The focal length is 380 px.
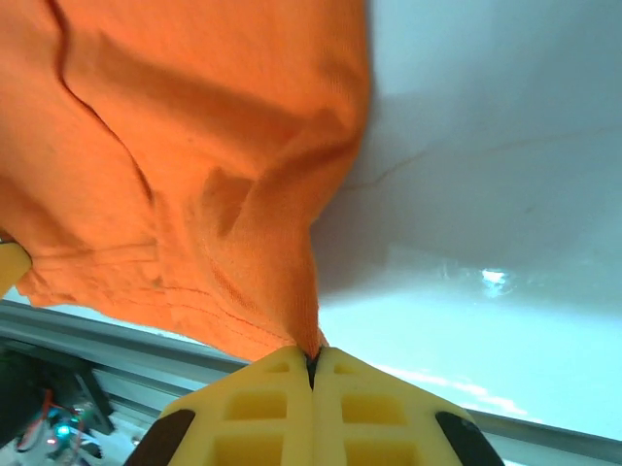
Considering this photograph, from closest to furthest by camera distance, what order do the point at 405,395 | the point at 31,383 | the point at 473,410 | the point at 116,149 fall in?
the point at 405,395
the point at 473,410
the point at 116,149
the point at 31,383

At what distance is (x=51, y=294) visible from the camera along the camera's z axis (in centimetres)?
21.8

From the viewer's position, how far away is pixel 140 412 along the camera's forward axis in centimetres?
27.4

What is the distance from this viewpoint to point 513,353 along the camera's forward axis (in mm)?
112

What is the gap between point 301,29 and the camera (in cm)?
9.9

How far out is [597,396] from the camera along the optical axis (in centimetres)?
10.5

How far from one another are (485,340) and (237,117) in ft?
0.334

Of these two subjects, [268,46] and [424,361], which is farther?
[424,361]

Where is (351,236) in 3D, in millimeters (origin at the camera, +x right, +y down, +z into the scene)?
(13, 1, 122)

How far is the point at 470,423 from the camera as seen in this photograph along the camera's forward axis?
6.0 cm

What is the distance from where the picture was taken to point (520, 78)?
0.082m

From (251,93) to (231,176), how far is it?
2.7cm

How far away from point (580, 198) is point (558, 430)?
0.248 ft

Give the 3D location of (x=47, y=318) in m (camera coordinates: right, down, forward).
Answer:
(-0.209, 0.068, 0.301)

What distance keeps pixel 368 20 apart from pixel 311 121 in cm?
2.9

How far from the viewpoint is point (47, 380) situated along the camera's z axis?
1.037 ft

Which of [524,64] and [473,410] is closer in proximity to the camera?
[524,64]
